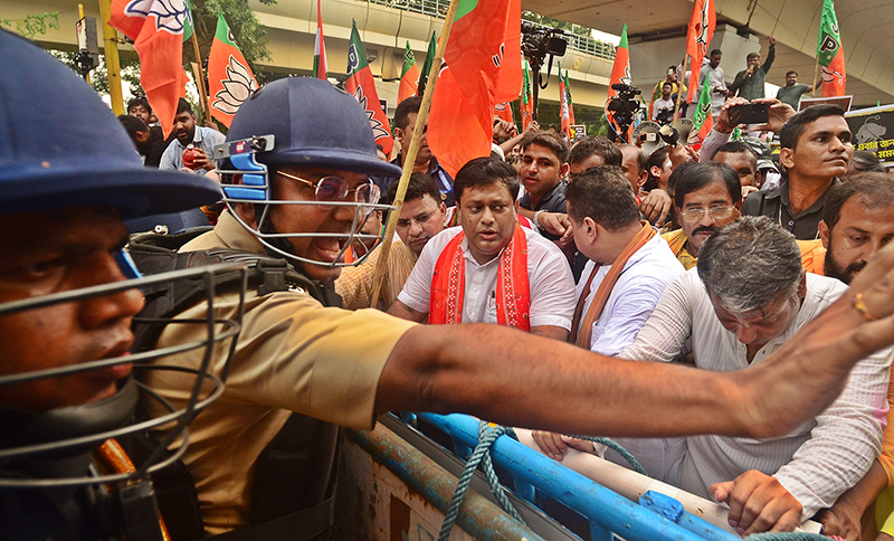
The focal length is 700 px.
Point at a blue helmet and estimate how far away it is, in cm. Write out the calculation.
Pixel: (300, 142)
Opposite edges: (266, 86), (355, 263)
Size in pixels = √((355 - 266)² + (263 - 86)²) = 198 px
Real size ≈ 34.6 cm
Depth = focal length · real size / size in pixels = 700 · 34.6 / 198 = 122.3 cm
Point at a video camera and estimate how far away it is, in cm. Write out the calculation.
Pixel: (625, 105)
Opposite edges: (623, 132), (625, 84)
Size in pixels = √((625 - 623)² + (132 - 84)²) = 48 px
Real size ≈ 29.3 cm
Depth = focal length · real size / size in pixels = 700 · 29.3 / 48 = 427.3 cm
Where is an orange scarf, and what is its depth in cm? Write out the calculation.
Pixel: (605, 288)
Opposite edges: (570, 341), (647, 222)
Size in pixels = √((647 - 570)² + (341 - 222)²) = 142 px
Real size ≈ 39.8 cm
Depth = focal length · real size / size in pixels = 700 · 39.8 / 142 = 196.2 cm
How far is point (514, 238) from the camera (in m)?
2.170
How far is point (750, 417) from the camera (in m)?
0.741
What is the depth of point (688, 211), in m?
2.182
